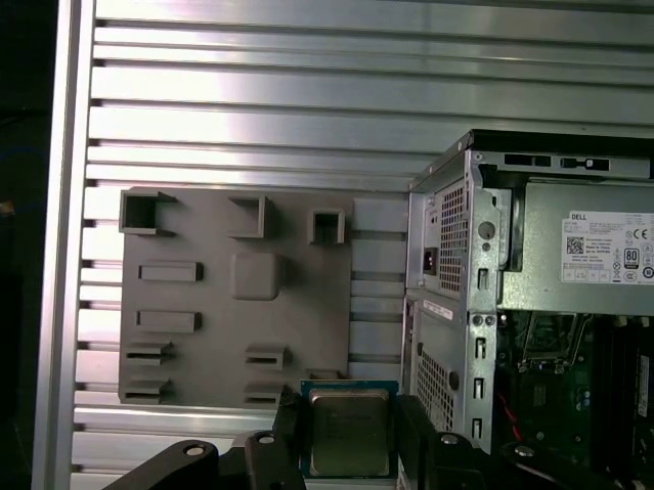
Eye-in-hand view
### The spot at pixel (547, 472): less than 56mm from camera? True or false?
false

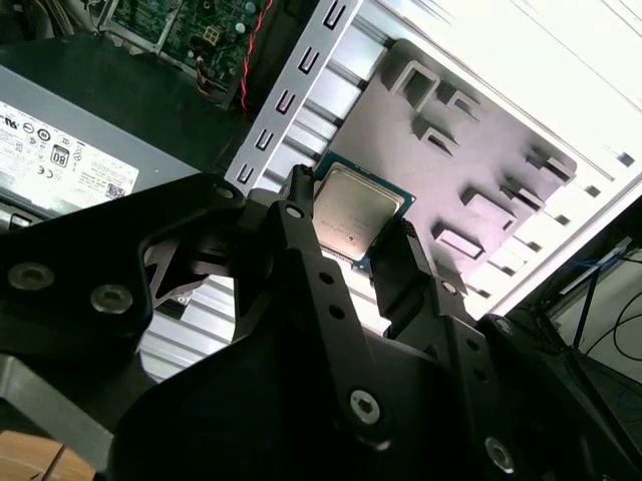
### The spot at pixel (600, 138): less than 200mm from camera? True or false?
false

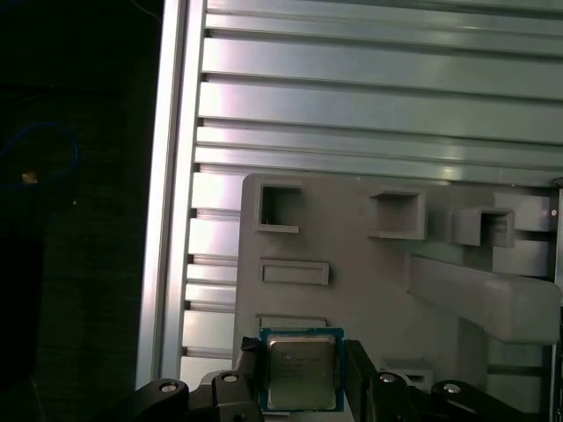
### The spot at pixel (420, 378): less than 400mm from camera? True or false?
true

